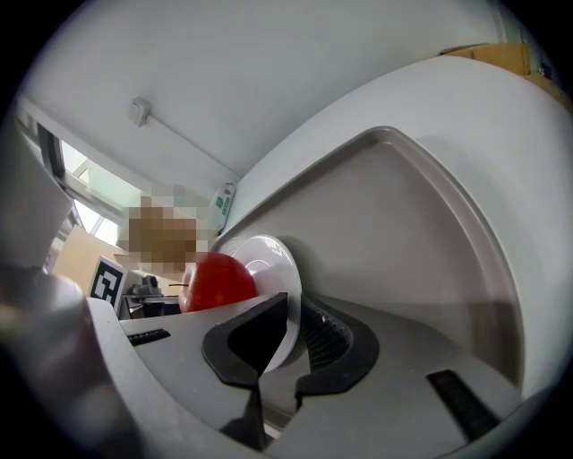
plate pixel: column 269, row 261
the spot at pixel column 407, row 174 distance from lens: 0.086 meters
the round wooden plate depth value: No round wooden plate in this image
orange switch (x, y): Can't see any orange switch
nearer item, the spot at pixel column 320, row 215 vs the spot at pixel column 265, row 208: The spot at pixel column 320, row 215
